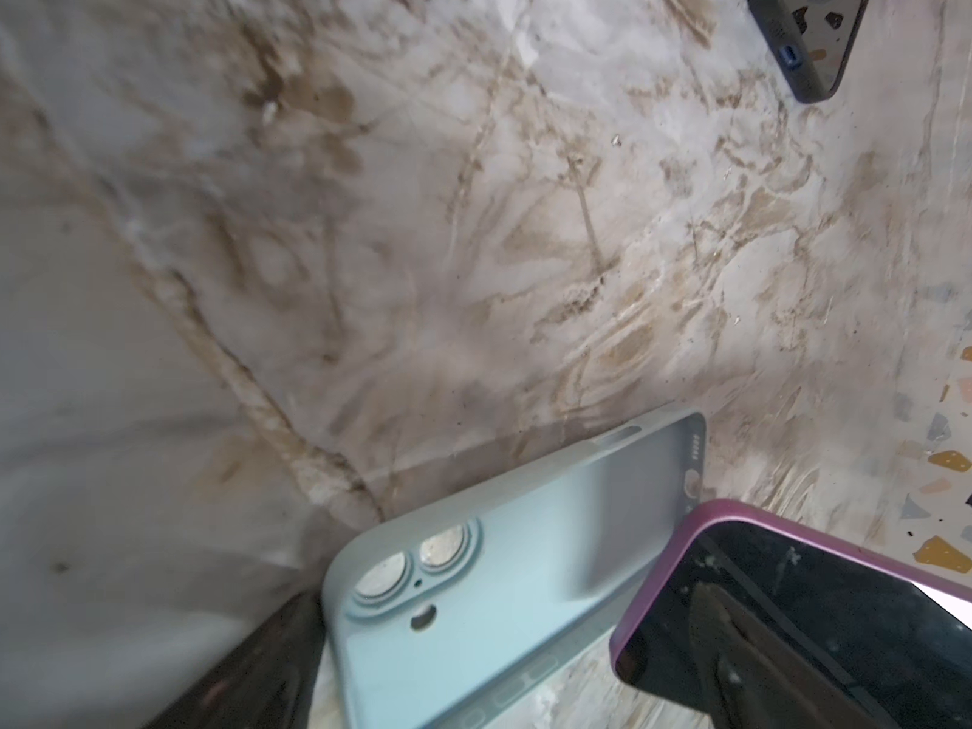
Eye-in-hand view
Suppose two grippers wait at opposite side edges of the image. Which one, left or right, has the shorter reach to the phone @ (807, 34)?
right
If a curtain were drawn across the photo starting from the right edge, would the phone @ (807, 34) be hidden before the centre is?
yes
